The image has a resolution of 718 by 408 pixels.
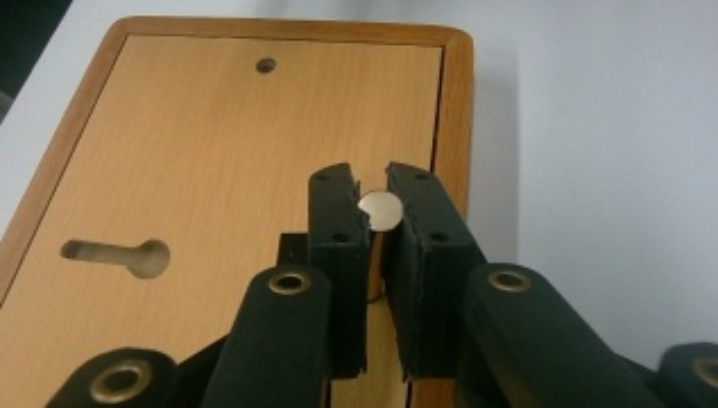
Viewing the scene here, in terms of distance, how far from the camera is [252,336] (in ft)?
0.21

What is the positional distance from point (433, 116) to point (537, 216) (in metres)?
0.04

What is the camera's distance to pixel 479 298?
0.07 metres

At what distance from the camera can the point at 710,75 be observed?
0.13 m

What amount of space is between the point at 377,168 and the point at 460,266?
0.169ft

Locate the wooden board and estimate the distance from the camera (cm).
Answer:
[198, 184], 12.9 cm

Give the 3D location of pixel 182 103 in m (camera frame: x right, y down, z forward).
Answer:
(-0.053, -0.030, 0.147)

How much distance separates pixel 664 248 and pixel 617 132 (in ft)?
0.12

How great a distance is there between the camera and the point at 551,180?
139mm

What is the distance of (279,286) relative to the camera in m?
0.07

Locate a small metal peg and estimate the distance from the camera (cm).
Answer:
[379,207], 9.7 cm

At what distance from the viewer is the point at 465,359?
0.08 m

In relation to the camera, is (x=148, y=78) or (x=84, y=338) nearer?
(x=84, y=338)

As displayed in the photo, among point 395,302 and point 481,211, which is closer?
point 395,302

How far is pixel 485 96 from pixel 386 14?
0.248ft

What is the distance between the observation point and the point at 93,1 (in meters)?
0.47

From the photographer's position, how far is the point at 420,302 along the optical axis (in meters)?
0.08

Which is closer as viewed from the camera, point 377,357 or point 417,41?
point 377,357

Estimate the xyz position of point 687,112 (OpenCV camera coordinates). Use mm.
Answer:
(84, -23, 130)
